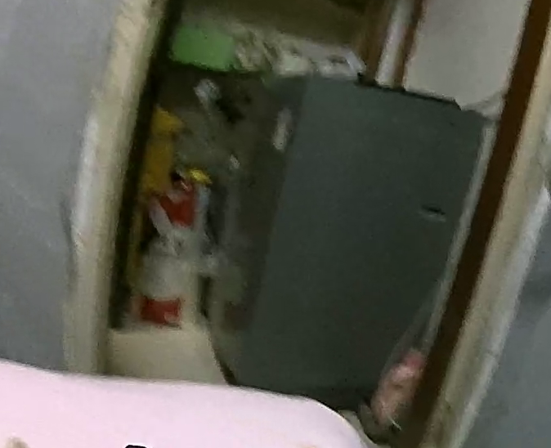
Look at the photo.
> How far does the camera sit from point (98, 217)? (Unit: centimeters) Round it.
~70 cm
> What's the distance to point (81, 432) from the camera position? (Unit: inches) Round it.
~12 in
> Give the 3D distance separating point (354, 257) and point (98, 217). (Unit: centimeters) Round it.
~67 cm
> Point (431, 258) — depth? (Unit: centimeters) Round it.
~126 cm
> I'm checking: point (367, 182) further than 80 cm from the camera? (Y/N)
Y
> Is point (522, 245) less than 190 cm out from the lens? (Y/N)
Y
